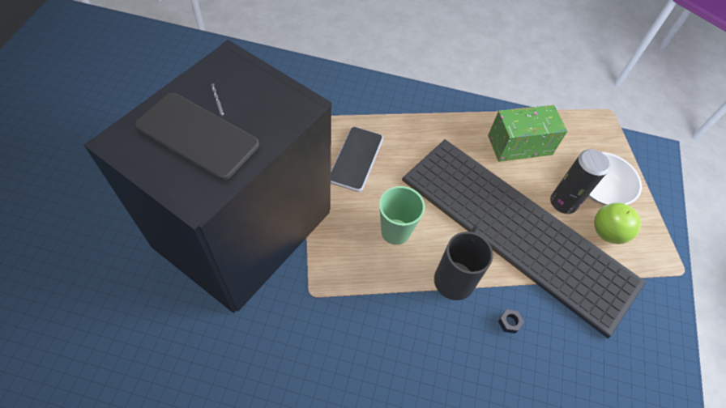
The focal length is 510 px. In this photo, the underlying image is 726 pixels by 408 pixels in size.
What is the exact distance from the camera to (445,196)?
0.92 meters

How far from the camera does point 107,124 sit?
3.212 feet

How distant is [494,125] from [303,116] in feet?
1.53

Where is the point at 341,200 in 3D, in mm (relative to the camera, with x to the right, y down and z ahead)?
(-39, -7, 919)

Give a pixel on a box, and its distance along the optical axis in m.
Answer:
[527, 133], 0.930 m

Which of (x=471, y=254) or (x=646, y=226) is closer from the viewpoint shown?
(x=471, y=254)

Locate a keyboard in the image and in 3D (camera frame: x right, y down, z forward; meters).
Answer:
(527, 236), at (0.288, 0.057, 0.883)

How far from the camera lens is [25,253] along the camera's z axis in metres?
0.83

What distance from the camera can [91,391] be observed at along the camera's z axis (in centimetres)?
72.7

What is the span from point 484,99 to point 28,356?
0.93 metres

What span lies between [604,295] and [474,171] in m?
0.31

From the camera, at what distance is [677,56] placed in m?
2.33

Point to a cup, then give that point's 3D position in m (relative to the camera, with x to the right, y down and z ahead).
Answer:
(399, 211), at (0.064, 0.013, 0.881)

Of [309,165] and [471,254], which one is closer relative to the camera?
[309,165]

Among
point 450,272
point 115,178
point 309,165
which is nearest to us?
point 115,178

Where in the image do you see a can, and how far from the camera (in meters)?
(580, 180), 0.845 meters

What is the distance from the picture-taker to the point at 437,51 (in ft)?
7.39

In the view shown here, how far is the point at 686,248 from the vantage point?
2.992 feet

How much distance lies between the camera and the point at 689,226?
6.061 ft

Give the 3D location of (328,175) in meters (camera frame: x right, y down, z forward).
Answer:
(-0.054, -0.045, 0.798)

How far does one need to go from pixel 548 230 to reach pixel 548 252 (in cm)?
4.4
